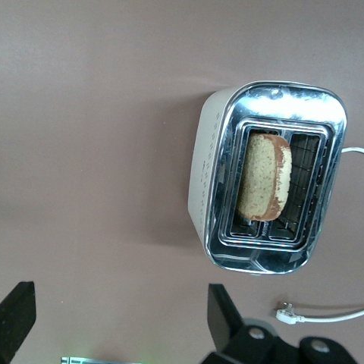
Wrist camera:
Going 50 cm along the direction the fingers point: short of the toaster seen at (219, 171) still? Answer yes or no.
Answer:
no
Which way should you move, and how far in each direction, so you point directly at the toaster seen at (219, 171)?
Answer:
10.7 cm right, 5.1 cm up
